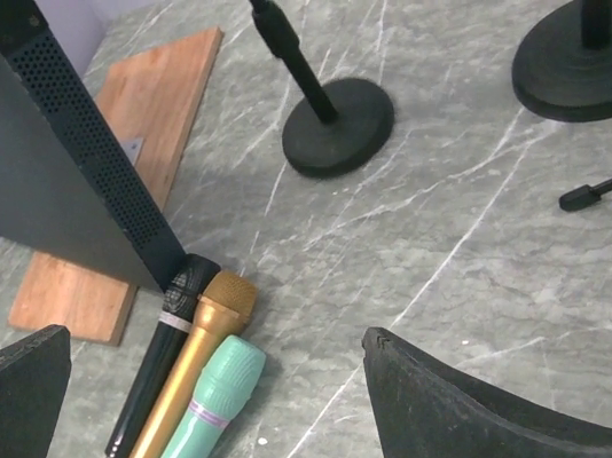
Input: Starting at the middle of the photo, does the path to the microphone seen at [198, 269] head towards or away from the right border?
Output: away from
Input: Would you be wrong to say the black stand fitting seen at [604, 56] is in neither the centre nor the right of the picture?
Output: yes
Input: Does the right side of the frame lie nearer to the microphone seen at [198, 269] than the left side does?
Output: no
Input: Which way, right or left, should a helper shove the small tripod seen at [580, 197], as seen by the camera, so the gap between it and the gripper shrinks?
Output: left
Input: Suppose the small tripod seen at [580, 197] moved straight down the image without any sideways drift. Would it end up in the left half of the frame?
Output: no
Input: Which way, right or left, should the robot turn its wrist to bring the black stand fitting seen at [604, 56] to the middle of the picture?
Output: right
